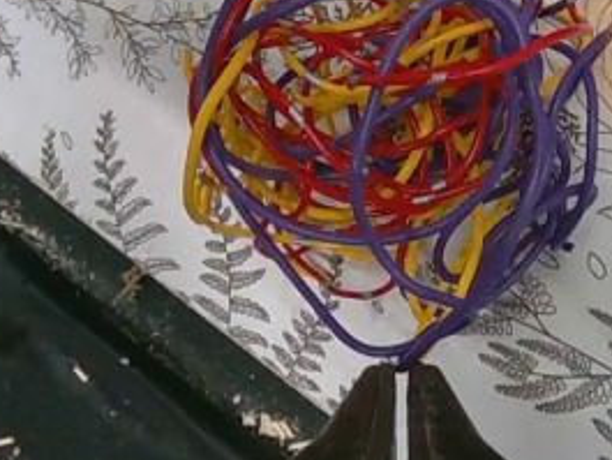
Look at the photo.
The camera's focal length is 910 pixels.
How far is the spot at pixel (x=409, y=361) from me, looking through this camera?
(A) 19.0 centimetres
(B) 11.0 centimetres
(A) 19.0 centimetres
How far is the spot at pixel (x=225, y=387) from where the picture was taken?
(A) 78.6 centimetres
(B) 43.0 centimetres
(C) 23.5 centimetres
(D) 143.7 centimetres
(C) 23.5 centimetres
Of the spot at pixel (x=366, y=186) and the spot at pixel (x=511, y=391), which lies nearer to the camera?
(A) the spot at pixel (x=511, y=391)
(B) the spot at pixel (x=366, y=186)
(B) the spot at pixel (x=366, y=186)
the camera and the spot at pixel (x=95, y=220) more than 30 centimetres apart?
(A) No
(B) Yes
(A) No
Could you estimate how far the spot at pixel (x=58, y=121) is from the camera?
(A) 57.3 centimetres
(B) 37.4 centimetres
(C) 24.4 centimetres
(C) 24.4 centimetres
